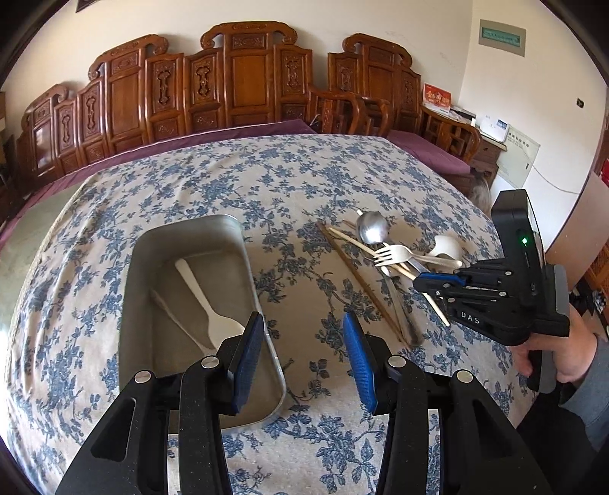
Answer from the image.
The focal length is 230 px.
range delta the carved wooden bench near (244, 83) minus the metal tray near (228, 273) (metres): 0.692
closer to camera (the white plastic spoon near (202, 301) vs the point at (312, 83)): white plastic spoon near (202, 301)
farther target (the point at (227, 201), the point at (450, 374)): point at (227, 201)
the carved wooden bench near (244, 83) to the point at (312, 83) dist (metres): 0.373
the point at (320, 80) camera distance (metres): 1.068
